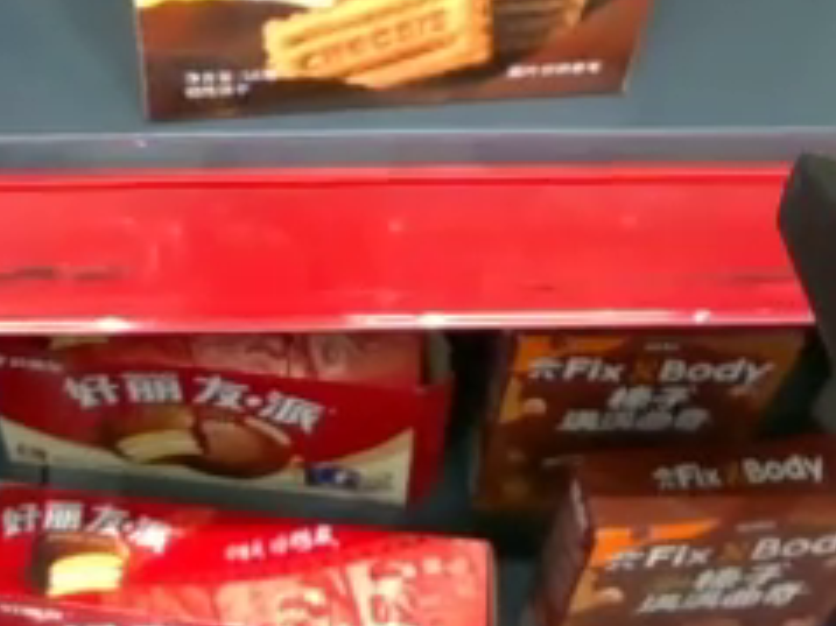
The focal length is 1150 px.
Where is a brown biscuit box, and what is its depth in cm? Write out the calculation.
Position in the image: (620, 389)
Opposite edges: (493, 424), (762, 417)
Span in pixels = sqrt((762 - 493)^2 + (424 - 417)^2) = 269 px
Physical span ≈ 13.6 cm
Depth = focal length * physical span / span in pixels = 1150 * 13.6 / 269 = 58.1 cm
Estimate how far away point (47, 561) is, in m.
0.517
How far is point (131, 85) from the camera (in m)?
0.280
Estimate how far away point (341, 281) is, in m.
0.272
